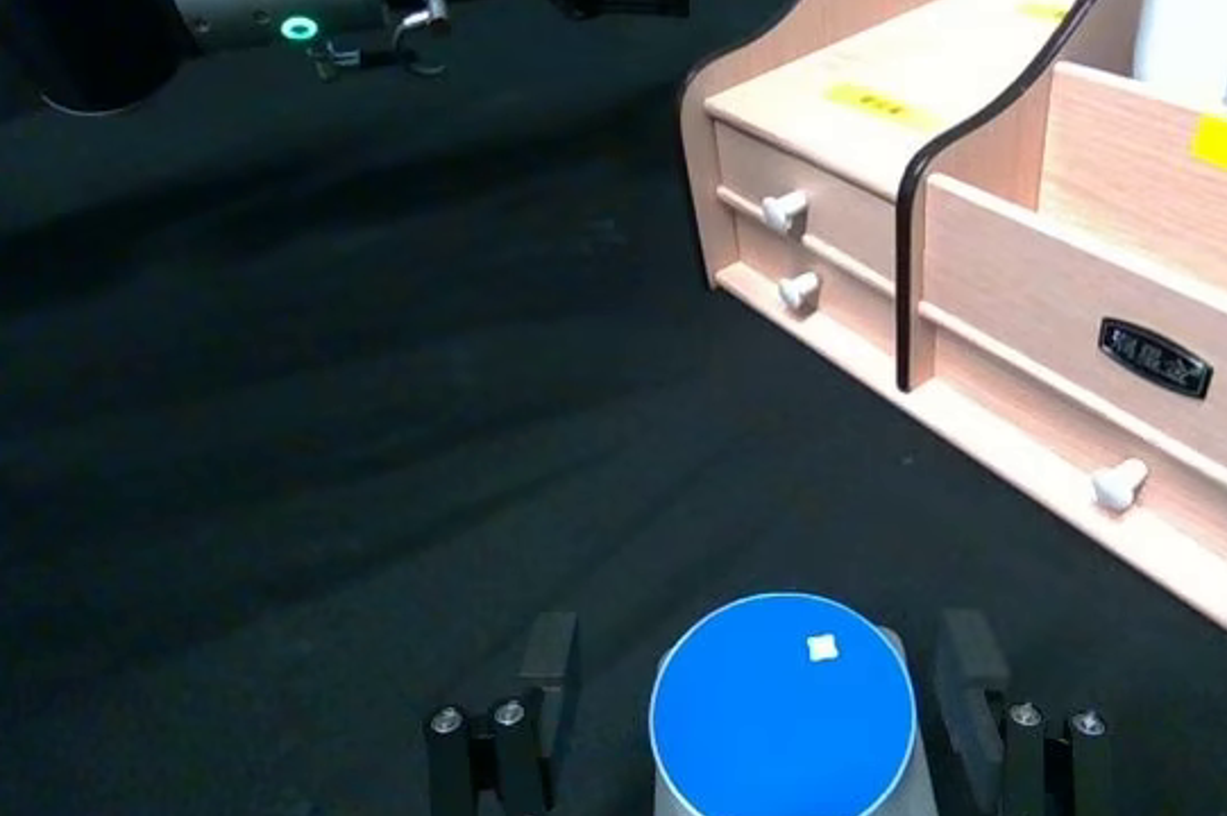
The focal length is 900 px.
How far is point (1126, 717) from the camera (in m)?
0.224
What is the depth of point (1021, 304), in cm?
25.4
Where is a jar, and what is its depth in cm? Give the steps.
Location: (785, 719)
Edge pixels: (650, 709), (917, 720)
Span in pixels = sqrt((917 - 650)^2 + (720 - 709)^2) = 267 px
Actual span: about 5.4 cm
Distance = focal length * actual span / span in pixels = 900 * 5.4 / 267 = 18.2 cm
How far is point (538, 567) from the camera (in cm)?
28.4
